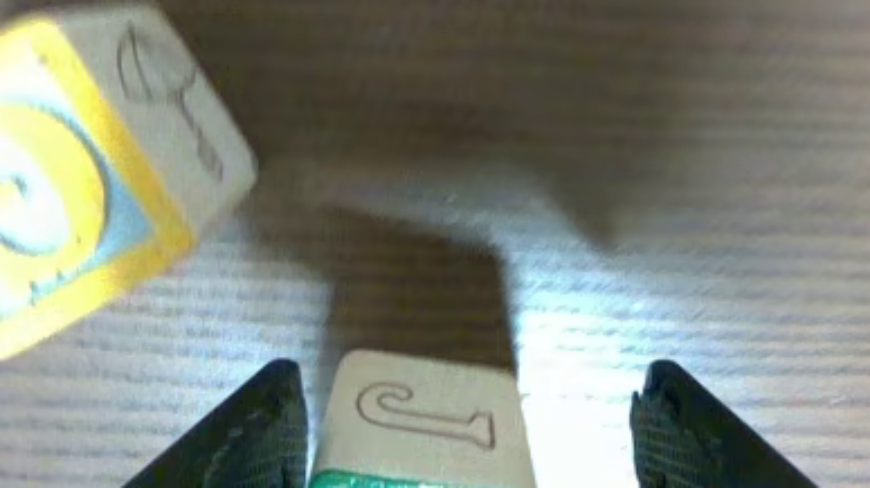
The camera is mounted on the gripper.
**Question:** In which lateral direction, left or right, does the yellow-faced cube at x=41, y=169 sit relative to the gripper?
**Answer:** Left

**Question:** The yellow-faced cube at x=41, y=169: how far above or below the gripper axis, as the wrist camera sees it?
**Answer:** 3.5 cm up

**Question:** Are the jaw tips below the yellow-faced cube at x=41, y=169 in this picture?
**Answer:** Yes

